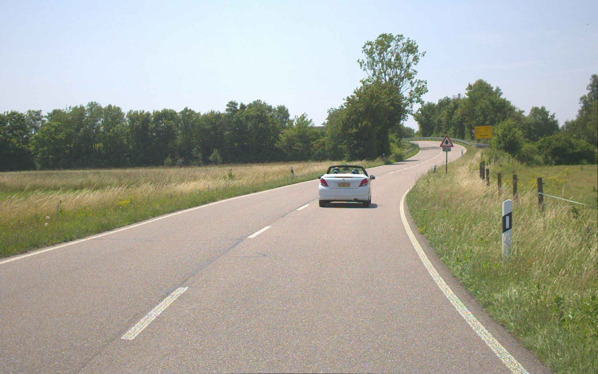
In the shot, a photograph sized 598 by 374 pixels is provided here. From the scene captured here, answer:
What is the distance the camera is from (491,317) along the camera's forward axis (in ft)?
35.6

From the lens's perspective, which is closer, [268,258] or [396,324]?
[396,324]

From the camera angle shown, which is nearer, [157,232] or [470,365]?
[470,365]

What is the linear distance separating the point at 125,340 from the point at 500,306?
13.8 feet

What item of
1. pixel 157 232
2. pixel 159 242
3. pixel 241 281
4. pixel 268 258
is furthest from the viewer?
pixel 157 232

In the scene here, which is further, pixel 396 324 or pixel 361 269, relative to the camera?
pixel 361 269

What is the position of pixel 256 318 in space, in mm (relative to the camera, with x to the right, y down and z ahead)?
(-405, 1342, 10680)

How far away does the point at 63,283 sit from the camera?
13.6 metres

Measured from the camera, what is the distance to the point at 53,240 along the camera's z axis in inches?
769

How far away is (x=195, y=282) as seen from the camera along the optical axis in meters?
13.6

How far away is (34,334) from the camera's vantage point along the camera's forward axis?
9.57m

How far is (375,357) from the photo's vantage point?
8.58 meters

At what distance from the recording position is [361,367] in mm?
8215

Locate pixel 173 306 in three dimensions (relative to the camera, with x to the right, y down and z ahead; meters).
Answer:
(-1.33, 1.31, 11.47)

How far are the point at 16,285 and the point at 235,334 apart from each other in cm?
461

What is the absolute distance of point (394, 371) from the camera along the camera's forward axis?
809 centimetres

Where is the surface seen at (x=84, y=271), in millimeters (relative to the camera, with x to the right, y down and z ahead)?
(-2960, 1221, 14898)

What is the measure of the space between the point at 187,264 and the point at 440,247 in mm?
5103

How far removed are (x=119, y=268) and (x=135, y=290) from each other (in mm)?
2740

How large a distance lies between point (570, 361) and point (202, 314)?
4.06 meters

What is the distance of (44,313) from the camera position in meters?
10.8

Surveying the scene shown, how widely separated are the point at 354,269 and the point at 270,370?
7.60 meters

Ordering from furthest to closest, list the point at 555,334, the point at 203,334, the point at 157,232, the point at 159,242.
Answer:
the point at 157,232 > the point at 159,242 > the point at 203,334 > the point at 555,334
